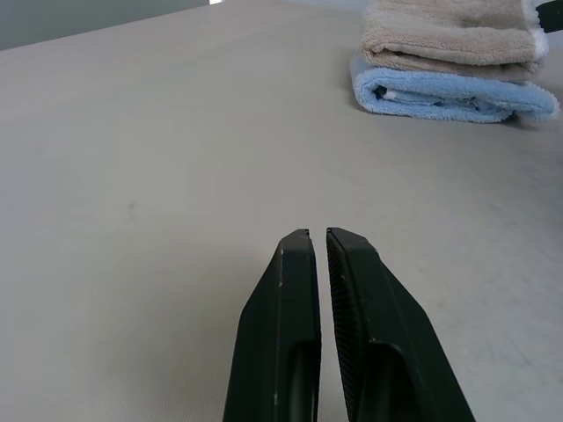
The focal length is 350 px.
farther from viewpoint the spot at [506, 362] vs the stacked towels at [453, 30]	the stacked towels at [453, 30]
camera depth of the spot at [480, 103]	30.3 cm
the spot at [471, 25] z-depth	33.6 cm
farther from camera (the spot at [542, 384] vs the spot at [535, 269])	the spot at [535, 269]
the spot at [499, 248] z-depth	19.7 cm
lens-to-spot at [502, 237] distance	20.4 cm
